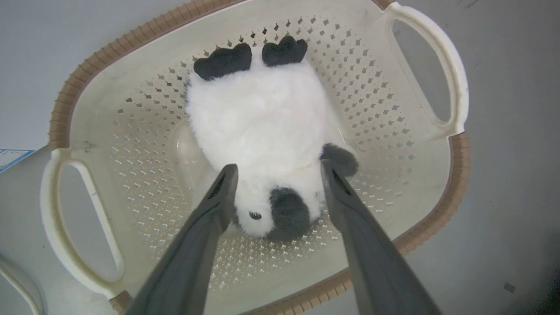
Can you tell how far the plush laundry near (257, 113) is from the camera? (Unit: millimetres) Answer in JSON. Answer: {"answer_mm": 195}
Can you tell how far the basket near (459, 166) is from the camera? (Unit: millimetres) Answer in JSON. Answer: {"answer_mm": 165}
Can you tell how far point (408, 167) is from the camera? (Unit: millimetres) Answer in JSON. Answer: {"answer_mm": 216}
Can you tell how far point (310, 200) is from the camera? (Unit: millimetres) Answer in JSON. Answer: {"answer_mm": 218}
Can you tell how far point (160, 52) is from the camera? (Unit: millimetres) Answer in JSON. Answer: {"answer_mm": 189}
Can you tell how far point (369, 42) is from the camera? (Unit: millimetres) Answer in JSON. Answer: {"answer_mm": 215}
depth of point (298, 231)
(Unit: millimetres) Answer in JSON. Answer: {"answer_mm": 220}
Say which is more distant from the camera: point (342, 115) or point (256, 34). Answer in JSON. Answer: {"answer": "point (342, 115)"}
